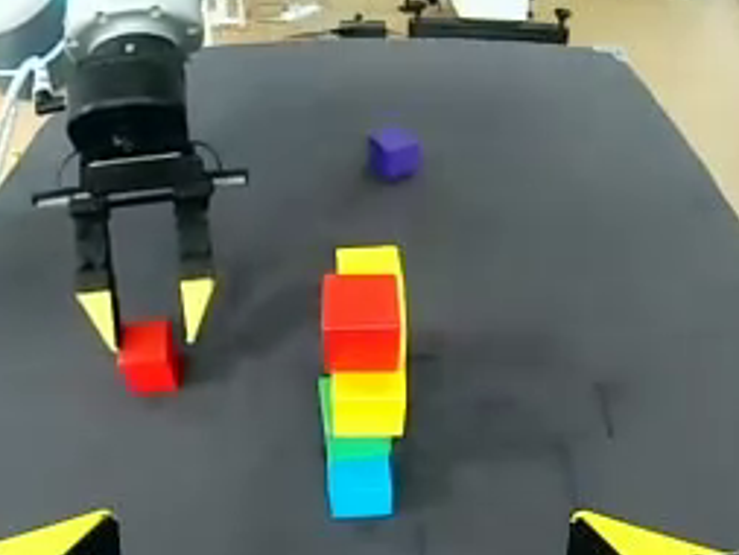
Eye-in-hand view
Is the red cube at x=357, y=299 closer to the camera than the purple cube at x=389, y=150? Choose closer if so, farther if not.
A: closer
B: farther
A
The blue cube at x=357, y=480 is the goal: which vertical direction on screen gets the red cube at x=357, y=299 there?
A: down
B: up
A
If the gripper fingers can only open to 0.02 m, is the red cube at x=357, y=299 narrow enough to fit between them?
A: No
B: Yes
A
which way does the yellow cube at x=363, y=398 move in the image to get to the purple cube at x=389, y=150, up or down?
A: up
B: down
A
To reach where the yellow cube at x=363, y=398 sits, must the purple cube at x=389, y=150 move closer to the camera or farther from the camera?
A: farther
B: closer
B
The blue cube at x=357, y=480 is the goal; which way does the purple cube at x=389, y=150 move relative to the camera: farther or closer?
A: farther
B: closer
B
